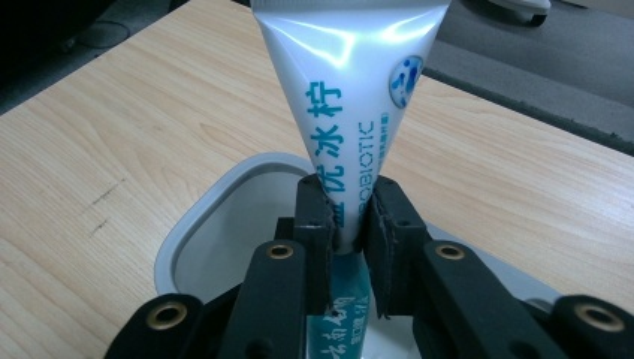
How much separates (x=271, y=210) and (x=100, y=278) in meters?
0.144

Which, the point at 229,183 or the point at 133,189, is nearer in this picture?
the point at 229,183

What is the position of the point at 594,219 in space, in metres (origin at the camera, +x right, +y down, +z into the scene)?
(0.223, 0.032, 0.258)

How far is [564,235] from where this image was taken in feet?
0.817

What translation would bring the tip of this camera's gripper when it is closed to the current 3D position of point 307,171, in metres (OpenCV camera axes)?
(-0.013, -0.010, 0.033)

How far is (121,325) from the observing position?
204mm

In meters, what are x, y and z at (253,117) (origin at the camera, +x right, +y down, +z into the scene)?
(-0.060, -0.059, 0.309)

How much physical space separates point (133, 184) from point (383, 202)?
244 millimetres

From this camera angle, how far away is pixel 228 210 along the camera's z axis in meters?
0.145

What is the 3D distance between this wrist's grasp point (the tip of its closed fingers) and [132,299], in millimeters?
180

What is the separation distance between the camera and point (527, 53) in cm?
135.7

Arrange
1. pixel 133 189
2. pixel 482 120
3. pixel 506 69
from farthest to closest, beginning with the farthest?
pixel 506 69
pixel 482 120
pixel 133 189

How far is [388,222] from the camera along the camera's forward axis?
0.261ft

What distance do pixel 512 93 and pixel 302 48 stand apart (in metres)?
1.398

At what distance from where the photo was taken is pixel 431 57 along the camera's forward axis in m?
1.327

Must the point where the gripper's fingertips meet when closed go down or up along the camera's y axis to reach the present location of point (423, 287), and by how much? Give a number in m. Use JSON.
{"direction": "down", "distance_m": 0.018}

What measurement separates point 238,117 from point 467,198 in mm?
215

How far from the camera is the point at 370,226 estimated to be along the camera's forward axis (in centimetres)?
9.0

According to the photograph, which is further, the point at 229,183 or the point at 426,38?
the point at 229,183

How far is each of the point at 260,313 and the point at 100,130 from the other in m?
0.312

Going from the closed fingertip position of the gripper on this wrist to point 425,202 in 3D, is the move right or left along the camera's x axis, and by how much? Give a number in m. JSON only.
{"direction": "right", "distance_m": 0.079}

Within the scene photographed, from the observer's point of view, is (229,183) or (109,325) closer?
(229,183)

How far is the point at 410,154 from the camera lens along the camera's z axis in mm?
289

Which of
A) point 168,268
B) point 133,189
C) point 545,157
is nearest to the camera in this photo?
point 168,268

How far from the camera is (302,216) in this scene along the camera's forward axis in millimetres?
81

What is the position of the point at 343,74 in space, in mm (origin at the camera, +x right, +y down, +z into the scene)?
(6, -22, 69)

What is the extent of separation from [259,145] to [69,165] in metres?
0.160
